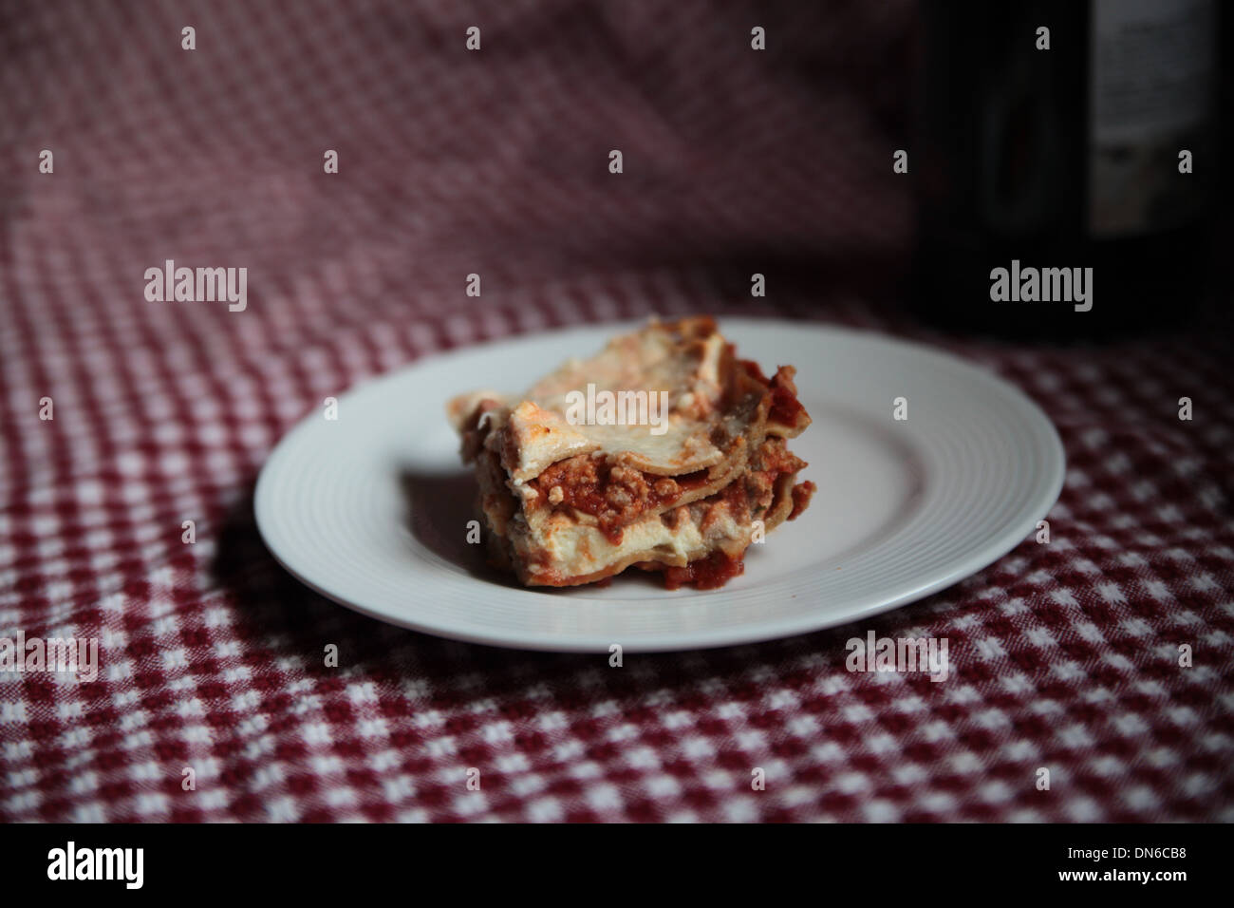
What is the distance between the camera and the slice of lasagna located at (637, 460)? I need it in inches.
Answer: 21.0
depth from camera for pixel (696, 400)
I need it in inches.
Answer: 22.5
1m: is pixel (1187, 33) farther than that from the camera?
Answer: No
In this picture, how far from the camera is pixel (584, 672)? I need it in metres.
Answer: 0.529
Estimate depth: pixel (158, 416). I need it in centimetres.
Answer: 73.4
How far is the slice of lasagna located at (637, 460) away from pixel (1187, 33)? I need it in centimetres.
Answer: 30.9
